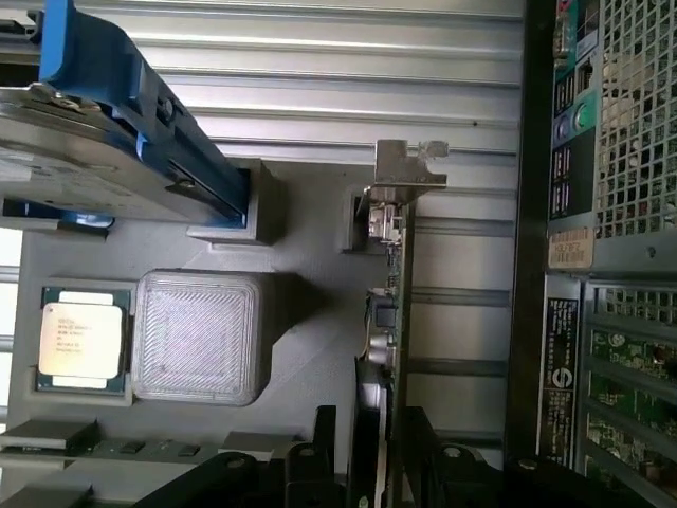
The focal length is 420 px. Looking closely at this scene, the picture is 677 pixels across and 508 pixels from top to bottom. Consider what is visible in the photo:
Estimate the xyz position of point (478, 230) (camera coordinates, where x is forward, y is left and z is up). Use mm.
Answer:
(236, -80, 16)

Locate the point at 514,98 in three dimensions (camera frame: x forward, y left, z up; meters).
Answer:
(0.238, -0.102, 0.092)

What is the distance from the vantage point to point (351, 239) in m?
0.194

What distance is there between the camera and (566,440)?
8.26 inches

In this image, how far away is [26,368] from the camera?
0.215m

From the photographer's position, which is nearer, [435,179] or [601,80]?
[435,179]

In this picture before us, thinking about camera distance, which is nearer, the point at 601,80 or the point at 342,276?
the point at 601,80

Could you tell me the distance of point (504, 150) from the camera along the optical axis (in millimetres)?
237

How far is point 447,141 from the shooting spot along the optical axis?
0.781 ft

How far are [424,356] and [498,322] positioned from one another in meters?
0.046

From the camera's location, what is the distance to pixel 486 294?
234 mm

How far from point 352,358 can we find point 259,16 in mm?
205

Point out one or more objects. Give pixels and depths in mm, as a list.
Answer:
- square silver-topped chip (81, 336): 213 mm
- case wall (534, 266): 215 mm
- grey holder (306, 316): 228 mm
- gpu (394, 316): 156 mm

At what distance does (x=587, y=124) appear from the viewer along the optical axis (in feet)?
0.606

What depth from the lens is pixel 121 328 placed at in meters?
0.214

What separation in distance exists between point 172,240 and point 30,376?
0.100m

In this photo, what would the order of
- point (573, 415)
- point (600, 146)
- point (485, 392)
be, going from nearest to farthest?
point (600, 146)
point (573, 415)
point (485, 392)

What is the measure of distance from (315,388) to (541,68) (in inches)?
8.24
